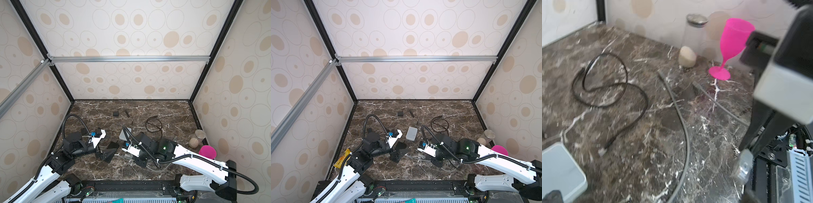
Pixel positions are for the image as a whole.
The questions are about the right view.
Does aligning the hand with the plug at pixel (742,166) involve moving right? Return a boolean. true
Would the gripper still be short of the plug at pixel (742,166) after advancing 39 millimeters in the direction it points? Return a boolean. true
